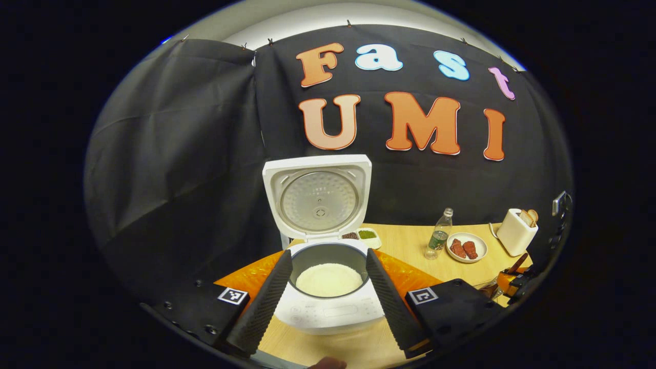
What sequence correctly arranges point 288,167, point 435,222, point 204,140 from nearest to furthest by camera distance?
1. point 288,167
2. point 204,140
3. point 435,222

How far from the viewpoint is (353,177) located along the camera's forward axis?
0.354m

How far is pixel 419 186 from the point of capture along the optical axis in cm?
66.4

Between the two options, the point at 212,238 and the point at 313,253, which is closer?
the point at 313,253

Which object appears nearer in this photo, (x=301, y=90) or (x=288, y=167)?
(x=288, y=167)

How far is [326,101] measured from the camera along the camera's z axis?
721 millimetres

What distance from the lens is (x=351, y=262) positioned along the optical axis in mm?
425

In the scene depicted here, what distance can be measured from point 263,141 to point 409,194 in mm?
923

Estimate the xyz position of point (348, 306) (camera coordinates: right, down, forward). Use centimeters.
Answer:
(3.6, 24.6, 22.5)

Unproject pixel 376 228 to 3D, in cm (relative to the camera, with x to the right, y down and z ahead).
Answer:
(22.0, 21.1, 70.6)

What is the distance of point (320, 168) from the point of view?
0.340 meters

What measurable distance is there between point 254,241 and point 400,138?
1040 mm

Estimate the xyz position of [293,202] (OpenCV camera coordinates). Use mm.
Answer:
(-84, 38, 386)

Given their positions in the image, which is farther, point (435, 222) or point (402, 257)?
point (435, 222)

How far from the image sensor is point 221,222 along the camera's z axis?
2.184ft

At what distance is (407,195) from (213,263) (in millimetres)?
1020

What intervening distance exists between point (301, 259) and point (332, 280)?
11.3 cm

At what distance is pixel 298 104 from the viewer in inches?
31.71

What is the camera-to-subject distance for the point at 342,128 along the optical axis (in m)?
0.744

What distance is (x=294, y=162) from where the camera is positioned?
1.104 feet

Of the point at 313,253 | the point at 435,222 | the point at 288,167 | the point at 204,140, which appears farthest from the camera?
the point at 435,222

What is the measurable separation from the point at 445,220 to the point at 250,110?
3.715ft

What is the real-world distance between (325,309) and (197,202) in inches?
26.04
